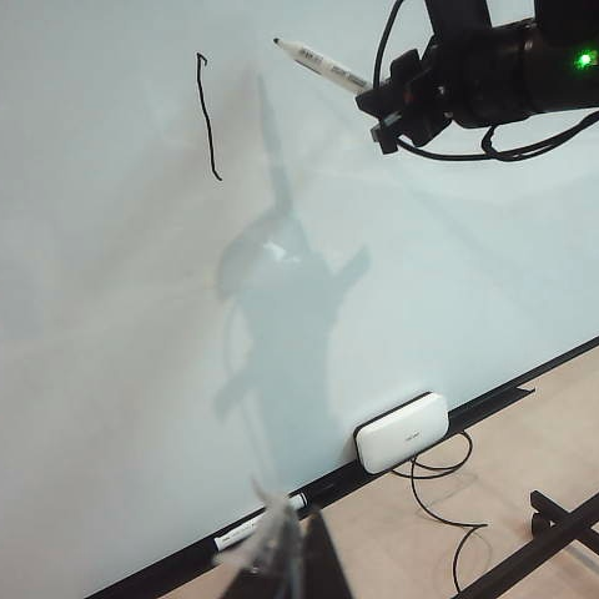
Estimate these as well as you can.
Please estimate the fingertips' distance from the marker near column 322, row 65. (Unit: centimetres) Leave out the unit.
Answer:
45
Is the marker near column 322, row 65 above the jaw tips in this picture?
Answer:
yes
